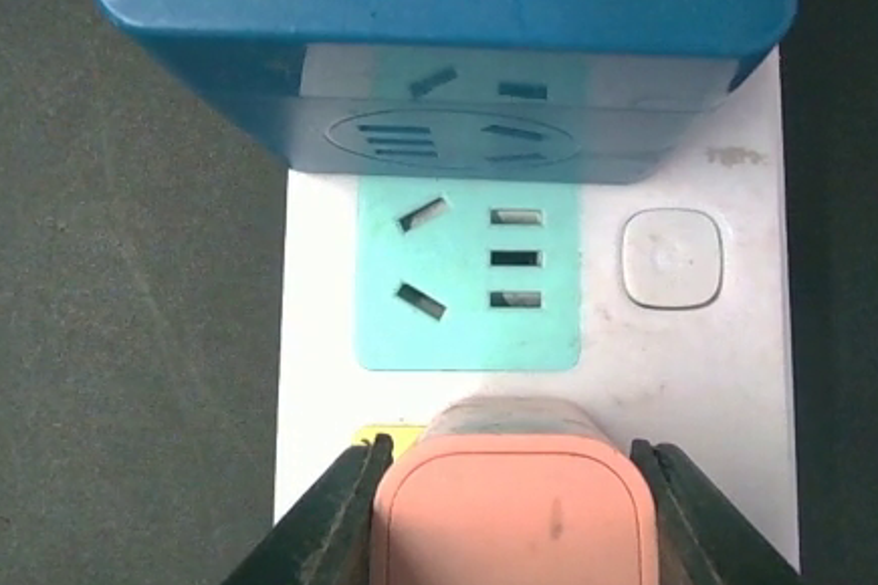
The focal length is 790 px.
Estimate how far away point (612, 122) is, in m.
0.084
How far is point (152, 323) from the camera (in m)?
0.148
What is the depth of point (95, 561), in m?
0.142
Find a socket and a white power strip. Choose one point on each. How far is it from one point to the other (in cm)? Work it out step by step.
Socket: at (467, 263), depth ≈ 12.0 cm
White power strip: at (695, 378), depth ≈ 11.8 cm
Offset across the image ≈ 3.8 cm
Depth offset = 12.0 − 11.8 = 0.2 cm
Distance = √(offset across the image² + depth offset²) = √(3.8² + 0.2²) = 3.8 cm
